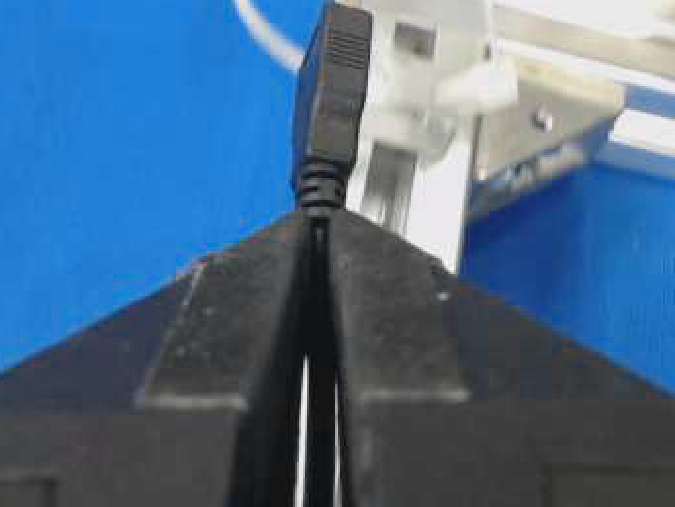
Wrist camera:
How much greater is the camera distance to pixel [269, 235] than to pixel [609, 384] in cm? Number only.
Answer:
3.6
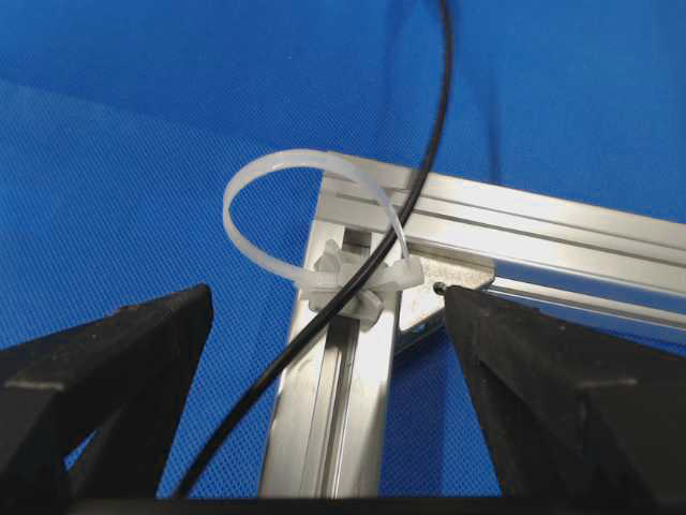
How much greater is the camera distance to pixel [271, 144] than to pixel [436, 277] in cm? Number only.
Answer:
5.1
